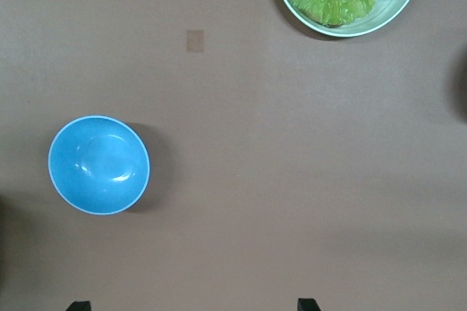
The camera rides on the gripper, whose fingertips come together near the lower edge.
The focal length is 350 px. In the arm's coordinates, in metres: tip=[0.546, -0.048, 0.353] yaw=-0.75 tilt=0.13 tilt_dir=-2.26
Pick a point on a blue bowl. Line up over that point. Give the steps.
Blue bowl: pixel (97, 165)
Going straight down, the gripper lands at: (209, 164)
Error right in the picture ≈ -0.163 m
Error up in the picture ≈ 0.004 m
Picture right, in the arm's axes = (cos(yaw), sin(yaw)) = (cos(-0.75), sin(-0.75)) = (0.732, -0.682)
Picture up, in the arm's axes = (-sin(yaw), cos(yaw)) = (0.682, 0.732)
Move = error right × picture right + error up × picture up = -0.163 × (0.732, -0.682) + 0.004 × (0.682, 0.732) = (-0.117, 0.114) m
New position = tip + move = (0.546, -0.048) + (-0.117, 0.114) = (0.429, 0.066) m
Length of the move = √((-0.117)² + 0.114²) = 0.163 m
Lined up before the move (within 0.02 m)? 0.163 ≥ 0.02, so no
